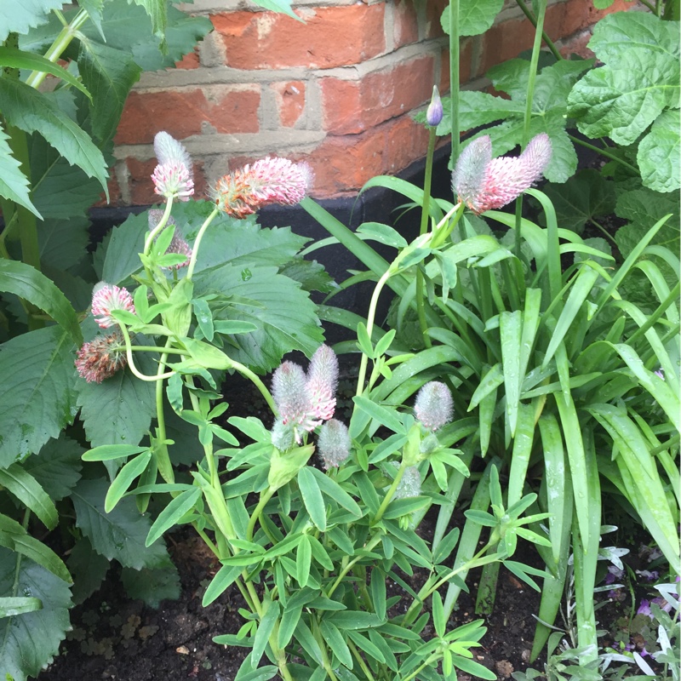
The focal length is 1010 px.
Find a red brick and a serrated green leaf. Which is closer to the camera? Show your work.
Red brick: at (303, 38), depth ≈ 128.1 cm
Serrated green leaf: at (106, 84), depth ≈ 100.6 cm
Compare the depths: 100.6 < 128.1
Closer to the camera: serrated green leaf
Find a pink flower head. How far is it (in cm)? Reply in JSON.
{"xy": [262, 186], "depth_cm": 79.8}
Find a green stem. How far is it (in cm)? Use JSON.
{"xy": [59, 47], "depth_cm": 95.6}
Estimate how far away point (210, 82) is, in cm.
132.5
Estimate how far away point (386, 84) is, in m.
1.35
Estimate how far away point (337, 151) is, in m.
1.35
